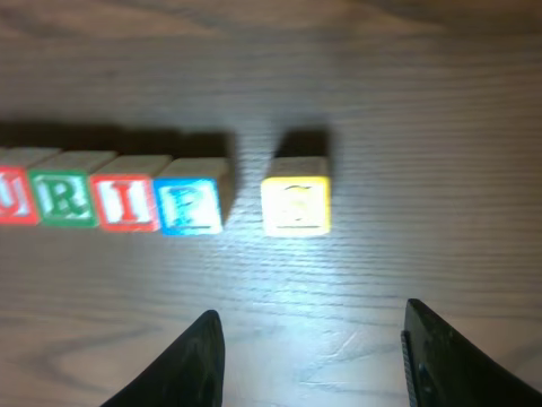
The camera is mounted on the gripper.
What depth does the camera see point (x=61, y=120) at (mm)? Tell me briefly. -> The range from the camera to point (x=61, y=120) is 202 millimetres.
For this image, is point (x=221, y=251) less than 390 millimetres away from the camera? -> yes
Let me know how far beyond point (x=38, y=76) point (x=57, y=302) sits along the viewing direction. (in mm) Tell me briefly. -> Measured from the camera, point (x=57, y=302) sits behind point (x=38, y=76) by 63 millimetres.
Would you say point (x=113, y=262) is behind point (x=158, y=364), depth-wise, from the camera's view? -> yes
